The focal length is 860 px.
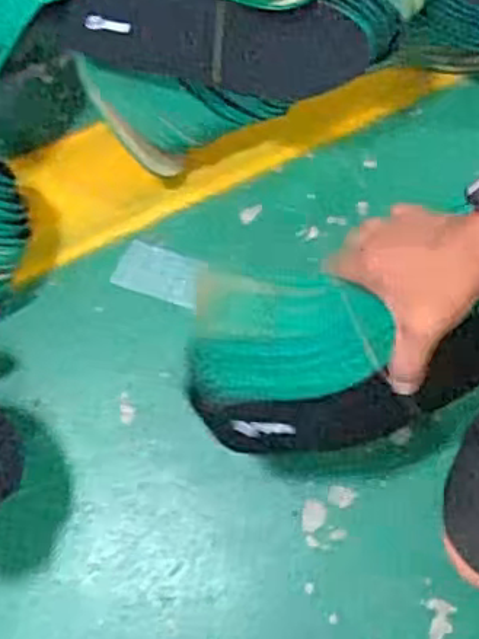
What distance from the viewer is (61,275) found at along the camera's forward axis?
2.567 ft

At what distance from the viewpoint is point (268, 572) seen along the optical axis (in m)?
0.674

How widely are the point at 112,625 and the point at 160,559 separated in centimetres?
5.5

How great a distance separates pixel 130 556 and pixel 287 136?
0.387 meters

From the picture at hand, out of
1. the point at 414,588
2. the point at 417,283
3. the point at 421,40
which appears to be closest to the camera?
the point at 417,283

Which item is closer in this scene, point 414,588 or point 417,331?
point 417,331

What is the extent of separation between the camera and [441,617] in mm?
638

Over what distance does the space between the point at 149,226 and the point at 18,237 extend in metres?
0.116

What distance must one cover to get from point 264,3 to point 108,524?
44.3 cm

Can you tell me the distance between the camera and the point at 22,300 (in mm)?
772

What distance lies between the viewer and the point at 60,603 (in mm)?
690

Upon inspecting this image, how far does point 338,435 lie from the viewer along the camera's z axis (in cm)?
60.2

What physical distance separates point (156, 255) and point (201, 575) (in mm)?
276

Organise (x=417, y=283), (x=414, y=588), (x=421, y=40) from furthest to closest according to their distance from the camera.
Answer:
(x=421, y=40), (x=414, y=588), (x=417, y=283)

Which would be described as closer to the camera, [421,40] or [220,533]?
[220,533]

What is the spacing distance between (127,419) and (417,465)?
0.783 ft

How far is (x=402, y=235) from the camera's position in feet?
1.858

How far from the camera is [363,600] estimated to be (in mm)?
650

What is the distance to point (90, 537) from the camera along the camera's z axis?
0.707 m

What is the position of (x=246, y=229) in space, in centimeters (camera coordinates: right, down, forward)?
(0.8, -8.3, 78.5)

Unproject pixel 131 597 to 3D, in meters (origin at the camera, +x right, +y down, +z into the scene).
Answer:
(-0.077, 0.205, 0.685)

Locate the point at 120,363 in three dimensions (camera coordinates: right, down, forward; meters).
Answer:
(-0.098, 0.034, 0.754)
